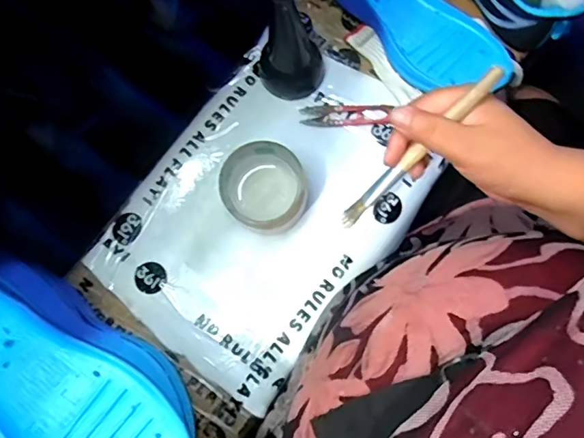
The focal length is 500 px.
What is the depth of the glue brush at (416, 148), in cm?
35.3
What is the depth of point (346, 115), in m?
0.534
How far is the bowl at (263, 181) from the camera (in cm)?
49.4
